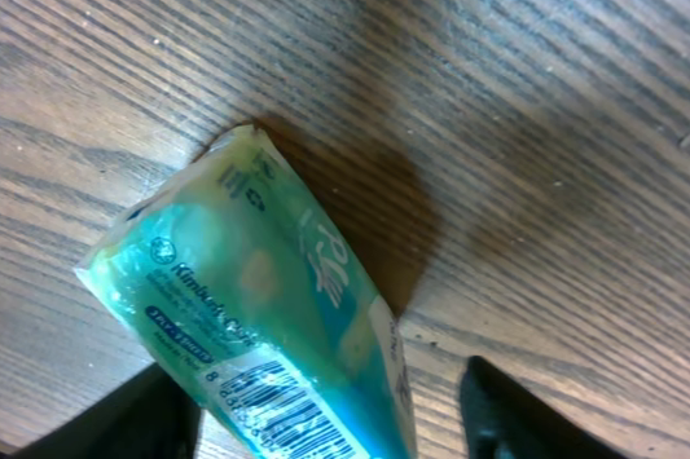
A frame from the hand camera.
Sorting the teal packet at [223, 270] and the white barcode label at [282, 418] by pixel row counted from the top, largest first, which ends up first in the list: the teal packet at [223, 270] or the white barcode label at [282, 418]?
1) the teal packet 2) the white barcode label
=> 2)
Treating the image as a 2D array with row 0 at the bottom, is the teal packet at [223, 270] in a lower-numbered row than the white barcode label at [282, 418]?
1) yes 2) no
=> 2)
